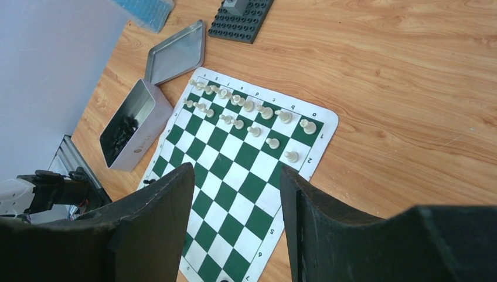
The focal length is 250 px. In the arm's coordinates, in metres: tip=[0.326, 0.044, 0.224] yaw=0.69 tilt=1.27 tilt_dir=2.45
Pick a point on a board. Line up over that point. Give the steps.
Board: at (235, 221)
Spot straight below the gripper: (329, 201)
Gap right in the image ≈ -0.146 m
Gap up in the image ≈ -0.022 m
Image right, in the arm's axes = (cos(yaw), sin(yaw)) = (cos(0.69), sin(0.69)) = (0.771, 0.637)
Image up, in the arm's axes = (-sin(yaw), cos(yaw)) = (-0.637, 0.771)
Move = gap right × image right + gap up × image up = -0.146 × (0.771, 0.637) + (-0.022) × (-0.637, 0.771) = (-0.099, -0.110) m
Target = tip + move = (0.326, 0.044) + (-0.099, -0.110) = (0.227, -0.066) m
Distance to move = √((-0.099)² + (-0.110)²) = 0.148 m
Lined up before the move (within 0.02 m)? 0.148 ≥ 0.02, so no
